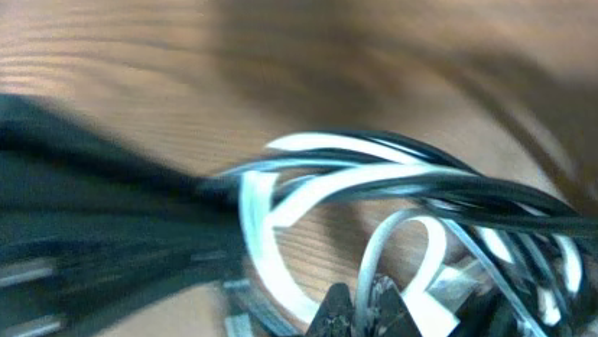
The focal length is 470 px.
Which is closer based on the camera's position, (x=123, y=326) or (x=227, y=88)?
(x=227, y=88)

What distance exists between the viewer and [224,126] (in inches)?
10.04

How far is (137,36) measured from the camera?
31.8 centimetres

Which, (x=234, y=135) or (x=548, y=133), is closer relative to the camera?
(x=548, y=133)

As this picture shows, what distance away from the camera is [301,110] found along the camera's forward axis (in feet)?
0.710

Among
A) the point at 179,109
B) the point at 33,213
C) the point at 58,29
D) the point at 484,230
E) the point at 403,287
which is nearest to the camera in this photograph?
the point at 33,213

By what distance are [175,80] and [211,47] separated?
38mm

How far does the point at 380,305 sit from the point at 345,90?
0.131 meters

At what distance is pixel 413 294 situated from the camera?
0.551 feet

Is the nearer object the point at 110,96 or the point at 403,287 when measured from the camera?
the point at 403,287

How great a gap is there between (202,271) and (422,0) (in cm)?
12.4

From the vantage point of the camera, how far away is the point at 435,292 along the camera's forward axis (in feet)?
0.530

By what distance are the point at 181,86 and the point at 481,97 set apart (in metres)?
0.184

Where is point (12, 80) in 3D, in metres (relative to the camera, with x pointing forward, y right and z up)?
(0.484, -0.278, 0.086)

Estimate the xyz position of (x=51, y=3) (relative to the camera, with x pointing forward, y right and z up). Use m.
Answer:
(0.419, -0.210, 0.141)

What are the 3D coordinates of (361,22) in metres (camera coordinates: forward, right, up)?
(0.192, 0.026, 0.061)

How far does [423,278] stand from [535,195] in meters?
0.051

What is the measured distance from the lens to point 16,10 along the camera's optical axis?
477mm

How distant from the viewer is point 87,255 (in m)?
0.130

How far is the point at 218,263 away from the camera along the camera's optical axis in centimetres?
15.1

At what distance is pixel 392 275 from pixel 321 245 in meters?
0.042

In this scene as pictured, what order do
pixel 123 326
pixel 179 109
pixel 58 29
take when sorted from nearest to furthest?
1. pixel 179 109
2. pixel 123 326
3. pixel 58 29

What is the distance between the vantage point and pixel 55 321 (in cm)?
13.6
